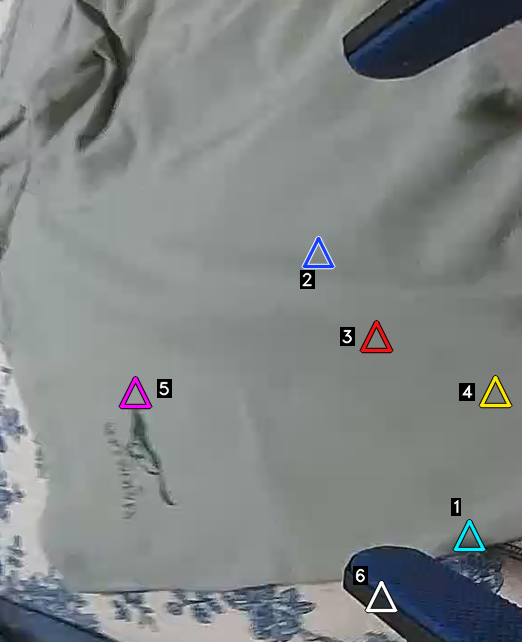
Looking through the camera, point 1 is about 126mm away.
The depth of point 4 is 126mm.
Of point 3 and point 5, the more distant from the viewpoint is point 5.
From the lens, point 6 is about 94mm away.
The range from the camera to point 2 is 159mm.
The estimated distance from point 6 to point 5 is 131mm.
